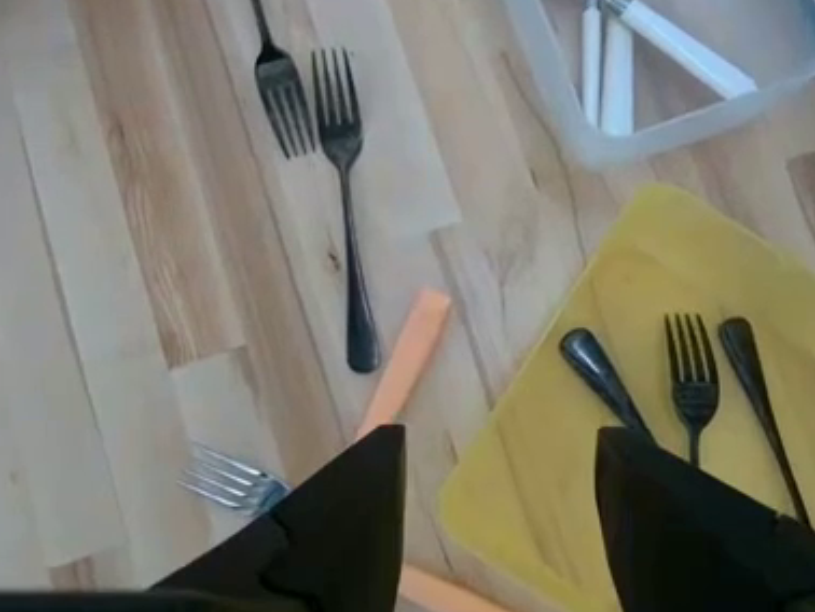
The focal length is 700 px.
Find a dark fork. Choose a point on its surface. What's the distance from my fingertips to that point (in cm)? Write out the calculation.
Where the fingertips would meet: pixel (503, 456), depth ≈ 10.9 cm
Dark fork: pixel (333, 78), depth ≈ 38.9 cm
Forward = object depth - fingertip depth = 38.9 - 10.9 = 28.0 cm
Right of the fingertips ≈ -6.8 cm
Down from the fingertips ≈ -16.4 cm
Distance = sqrt(forward^2 + right^2 + down^2) = sqrt(28.0^2 + (-6.8)^2 + (-16.4)^2) = 33.2 cm
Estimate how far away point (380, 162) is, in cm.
38.3
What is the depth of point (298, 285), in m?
0.373
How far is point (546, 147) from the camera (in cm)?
38.3
